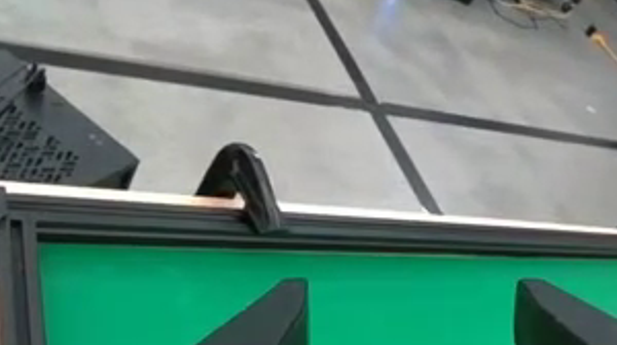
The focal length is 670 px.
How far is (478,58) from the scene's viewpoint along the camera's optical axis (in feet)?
10.206

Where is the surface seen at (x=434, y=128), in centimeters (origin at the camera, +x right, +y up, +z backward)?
(47.3, 16.3, -245.6)

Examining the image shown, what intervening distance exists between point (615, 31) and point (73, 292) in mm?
4853

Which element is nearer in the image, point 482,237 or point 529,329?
point 529,329

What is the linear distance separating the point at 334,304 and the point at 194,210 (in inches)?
4.39

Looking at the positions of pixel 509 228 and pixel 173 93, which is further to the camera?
pixel 173 93

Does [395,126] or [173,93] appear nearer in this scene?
[173,93]

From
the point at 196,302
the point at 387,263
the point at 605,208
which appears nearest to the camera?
the point at 196,302

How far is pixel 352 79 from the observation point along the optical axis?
2448 millimetres

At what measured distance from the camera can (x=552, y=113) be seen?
3035 mm

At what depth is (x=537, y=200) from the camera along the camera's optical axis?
2410mm

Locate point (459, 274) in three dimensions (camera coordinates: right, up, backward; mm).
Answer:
(122, -82, -527)

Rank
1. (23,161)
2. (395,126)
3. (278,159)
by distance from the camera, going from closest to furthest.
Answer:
(23,161) → (278,159) → (395,126)

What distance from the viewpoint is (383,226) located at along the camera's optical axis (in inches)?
19.89

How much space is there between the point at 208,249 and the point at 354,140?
5.719 ft

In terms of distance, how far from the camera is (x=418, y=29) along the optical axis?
3039 mm

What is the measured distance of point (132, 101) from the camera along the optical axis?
6.030 ft

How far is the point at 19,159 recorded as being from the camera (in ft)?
2.557

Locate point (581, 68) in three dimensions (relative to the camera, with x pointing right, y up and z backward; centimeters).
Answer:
(153.3, 58.3, -365.5)

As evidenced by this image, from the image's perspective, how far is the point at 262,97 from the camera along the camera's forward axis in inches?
83.34

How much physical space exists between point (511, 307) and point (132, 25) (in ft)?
5.923

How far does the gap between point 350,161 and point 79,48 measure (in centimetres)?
84.5

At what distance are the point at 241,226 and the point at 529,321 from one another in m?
0.355
